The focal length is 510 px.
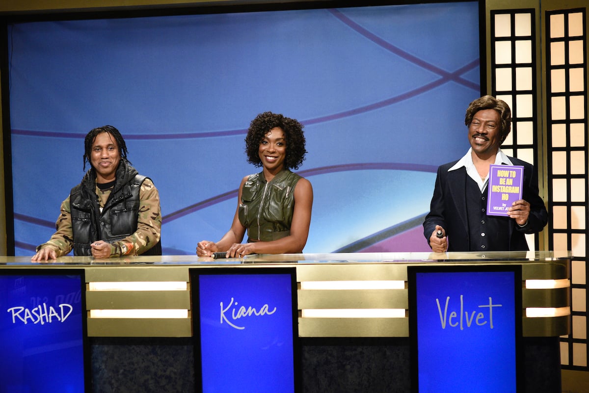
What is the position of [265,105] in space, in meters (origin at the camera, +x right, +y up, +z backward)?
(-0.28, 0.89, -4.98)

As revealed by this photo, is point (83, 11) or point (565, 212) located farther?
point (83, 11)

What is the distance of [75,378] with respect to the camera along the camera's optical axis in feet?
7.14

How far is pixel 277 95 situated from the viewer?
496cm

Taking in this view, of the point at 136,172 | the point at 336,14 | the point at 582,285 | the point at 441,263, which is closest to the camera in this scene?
the point at 441,263

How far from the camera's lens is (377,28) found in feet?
15.6

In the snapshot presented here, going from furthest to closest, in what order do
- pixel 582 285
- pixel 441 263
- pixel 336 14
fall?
pixel 336 14
pixel 582 285
pixel 441 263

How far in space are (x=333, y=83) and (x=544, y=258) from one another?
3231 mm

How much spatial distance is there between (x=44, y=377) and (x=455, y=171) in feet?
7.17

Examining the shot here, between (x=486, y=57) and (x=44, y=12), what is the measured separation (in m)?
4.15

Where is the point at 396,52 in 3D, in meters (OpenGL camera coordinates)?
(0.96, 1.35, -4.76)

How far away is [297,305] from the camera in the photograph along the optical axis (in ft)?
6.75

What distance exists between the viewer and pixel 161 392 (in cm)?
217

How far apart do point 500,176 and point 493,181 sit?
0.04 meters

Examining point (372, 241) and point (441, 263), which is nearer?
point (441, 263)

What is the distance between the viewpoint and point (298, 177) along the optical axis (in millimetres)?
2850

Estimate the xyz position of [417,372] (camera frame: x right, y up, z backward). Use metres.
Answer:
(0.49, -0.70, -2.01)

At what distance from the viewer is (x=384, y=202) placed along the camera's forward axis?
484 cm

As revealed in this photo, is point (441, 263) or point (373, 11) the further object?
point (373, 11)

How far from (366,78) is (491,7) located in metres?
1.21

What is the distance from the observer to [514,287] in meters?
1.98

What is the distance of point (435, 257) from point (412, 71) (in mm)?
3104

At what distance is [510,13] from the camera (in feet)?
13.9
